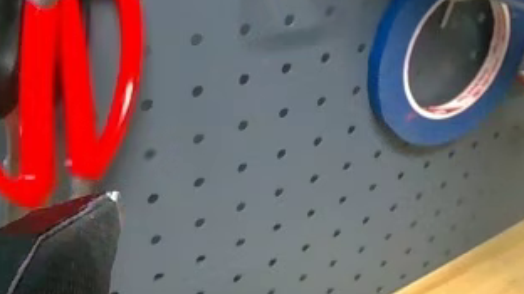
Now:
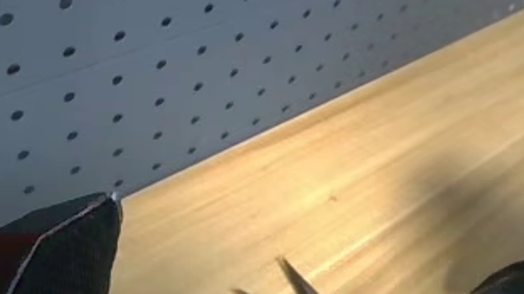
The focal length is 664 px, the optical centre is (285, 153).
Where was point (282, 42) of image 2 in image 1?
[346, 246]
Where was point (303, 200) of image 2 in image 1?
out of view
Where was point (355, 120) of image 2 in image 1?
out of view
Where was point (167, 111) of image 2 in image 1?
out of view
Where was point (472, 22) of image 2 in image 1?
out of view
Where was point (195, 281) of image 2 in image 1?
out of view
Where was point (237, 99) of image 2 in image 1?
out of view
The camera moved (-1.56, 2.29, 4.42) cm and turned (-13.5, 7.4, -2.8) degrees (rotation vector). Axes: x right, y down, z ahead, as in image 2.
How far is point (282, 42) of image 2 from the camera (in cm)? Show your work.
Same point in image 1: (346, 246)
Lens distortion: small
Corrected for the turn = (346, 246) rotated by (13.5, -7.4, 2.8) degrees = (259, 89)
Parallax in y = 89 - 42 = 47 px
Pixels from centre = 89 - 153 = -64 px
Depth = (focal length * move down - pixels from centre * move ahead) / parallax = (664 * 2.29 - (-64) * 4.42) / 47 = (1520.56 - (-282.88)) / 47 = 1803.44 / 47 = 38.4 cm
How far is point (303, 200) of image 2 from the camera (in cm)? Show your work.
Same point in image 1: out of view, so can't triangulate
Depth ≈ 39.2 cm
